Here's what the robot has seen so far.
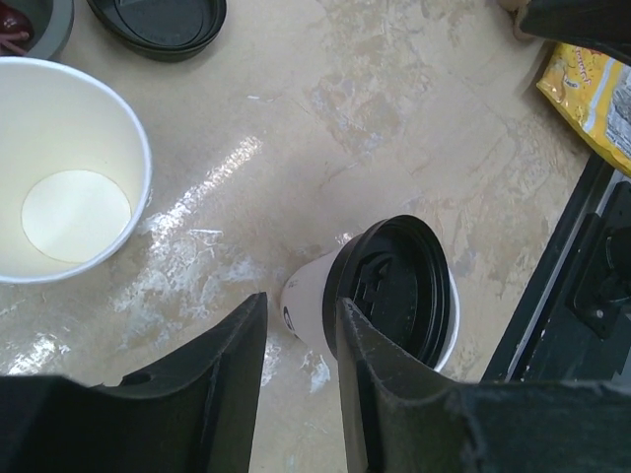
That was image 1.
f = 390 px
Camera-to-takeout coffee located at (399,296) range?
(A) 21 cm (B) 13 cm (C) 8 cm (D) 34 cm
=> (A)
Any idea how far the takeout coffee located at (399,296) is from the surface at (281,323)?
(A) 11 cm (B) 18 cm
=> (A)
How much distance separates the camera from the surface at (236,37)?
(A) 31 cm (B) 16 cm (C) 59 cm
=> (A)
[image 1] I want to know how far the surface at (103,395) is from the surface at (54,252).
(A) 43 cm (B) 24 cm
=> (B)
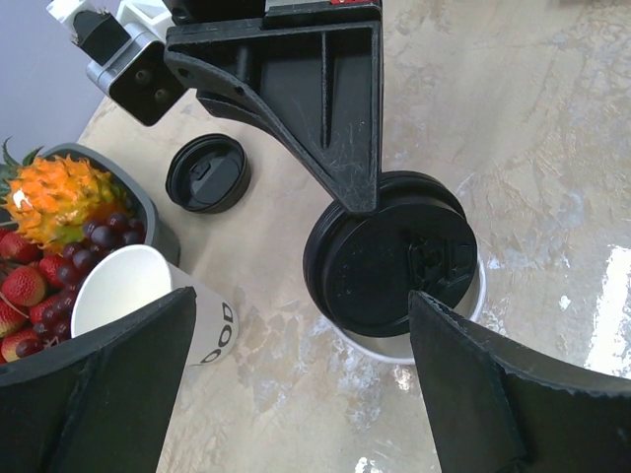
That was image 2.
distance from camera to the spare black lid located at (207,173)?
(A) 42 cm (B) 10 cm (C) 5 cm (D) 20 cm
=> (A)
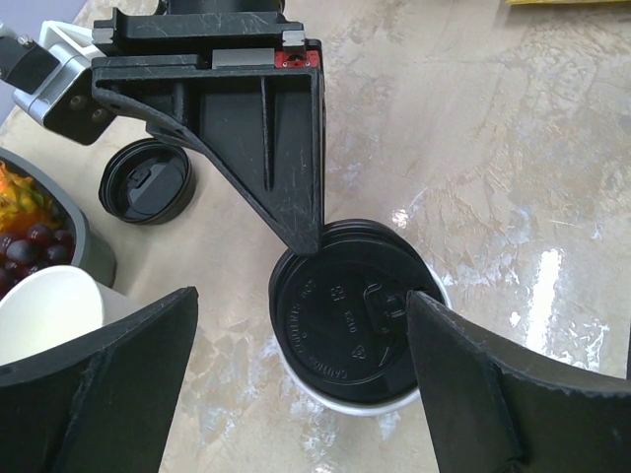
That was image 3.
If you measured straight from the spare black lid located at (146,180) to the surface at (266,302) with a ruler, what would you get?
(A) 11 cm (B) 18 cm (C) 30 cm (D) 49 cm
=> (B)
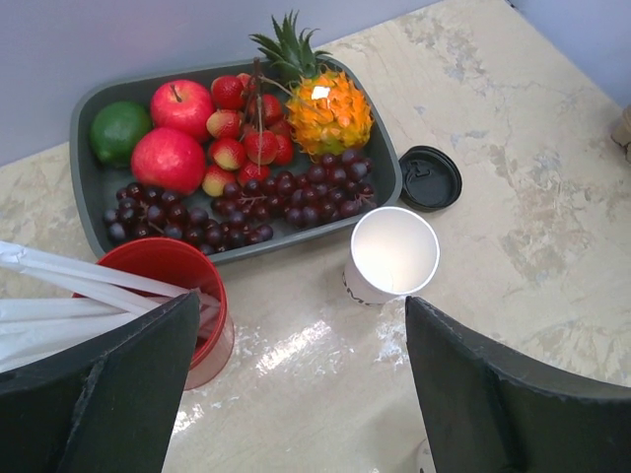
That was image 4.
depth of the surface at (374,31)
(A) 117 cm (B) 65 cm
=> (B)
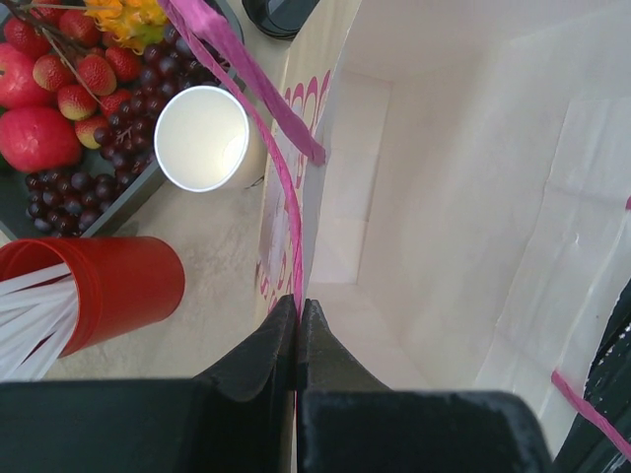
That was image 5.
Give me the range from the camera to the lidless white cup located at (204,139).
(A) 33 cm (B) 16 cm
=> (A)
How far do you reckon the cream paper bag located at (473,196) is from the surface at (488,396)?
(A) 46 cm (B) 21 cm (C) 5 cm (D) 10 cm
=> (B)
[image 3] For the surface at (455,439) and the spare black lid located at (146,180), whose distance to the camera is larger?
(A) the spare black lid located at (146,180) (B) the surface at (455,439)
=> (A)
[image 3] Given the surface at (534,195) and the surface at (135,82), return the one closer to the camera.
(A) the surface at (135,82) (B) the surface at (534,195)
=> (A)
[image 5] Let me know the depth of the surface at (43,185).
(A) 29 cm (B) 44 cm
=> (B)
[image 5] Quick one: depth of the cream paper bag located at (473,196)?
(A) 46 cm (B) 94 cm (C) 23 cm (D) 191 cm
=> (C)
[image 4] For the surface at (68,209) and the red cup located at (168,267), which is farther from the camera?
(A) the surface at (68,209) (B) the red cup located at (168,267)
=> (A)
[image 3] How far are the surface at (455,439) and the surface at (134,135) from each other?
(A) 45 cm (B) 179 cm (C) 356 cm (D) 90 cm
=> (A)
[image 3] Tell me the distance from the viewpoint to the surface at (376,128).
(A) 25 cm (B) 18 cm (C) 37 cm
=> (C)
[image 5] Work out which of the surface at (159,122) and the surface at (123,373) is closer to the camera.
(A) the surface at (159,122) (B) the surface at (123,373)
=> (A)
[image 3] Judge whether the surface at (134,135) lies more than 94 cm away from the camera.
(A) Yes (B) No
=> (B)
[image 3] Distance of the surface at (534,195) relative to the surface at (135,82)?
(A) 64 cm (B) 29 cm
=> (B)
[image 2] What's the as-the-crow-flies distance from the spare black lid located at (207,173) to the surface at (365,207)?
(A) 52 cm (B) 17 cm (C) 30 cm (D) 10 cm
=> (C)
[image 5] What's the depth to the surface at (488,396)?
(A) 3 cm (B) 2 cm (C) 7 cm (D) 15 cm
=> (A)
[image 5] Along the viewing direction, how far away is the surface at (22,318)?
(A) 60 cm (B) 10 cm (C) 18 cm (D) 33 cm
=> (D)
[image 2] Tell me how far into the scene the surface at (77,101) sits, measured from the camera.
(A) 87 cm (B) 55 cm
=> (B)
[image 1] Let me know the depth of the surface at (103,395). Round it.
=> 4 cm
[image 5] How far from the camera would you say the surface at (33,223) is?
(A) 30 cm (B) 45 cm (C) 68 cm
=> (B)
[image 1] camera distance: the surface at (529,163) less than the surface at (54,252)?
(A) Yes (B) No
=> (B)
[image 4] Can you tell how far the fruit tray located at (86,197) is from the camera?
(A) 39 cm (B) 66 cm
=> (A)
